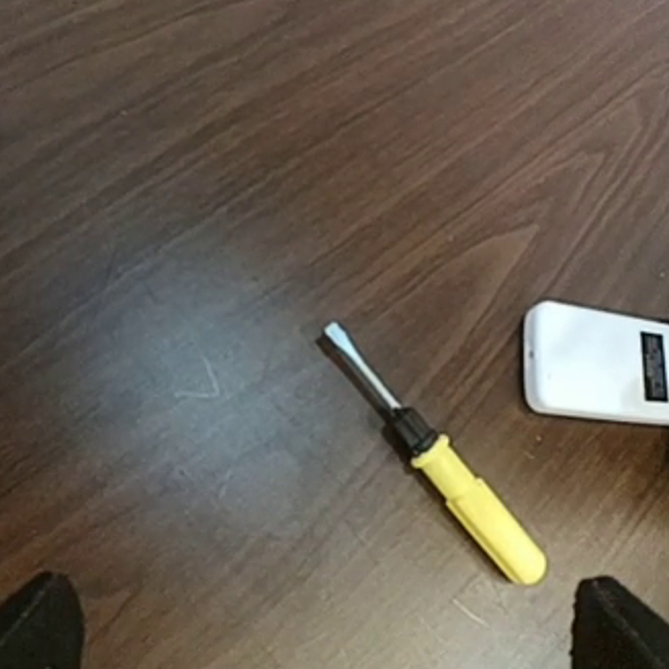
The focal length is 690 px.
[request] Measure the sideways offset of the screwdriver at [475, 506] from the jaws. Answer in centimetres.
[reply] Right by 6.4 centimetres.
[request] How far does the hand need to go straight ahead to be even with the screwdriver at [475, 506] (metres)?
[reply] Approx. 0.146 metres.
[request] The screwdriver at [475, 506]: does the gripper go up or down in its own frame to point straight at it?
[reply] Down.
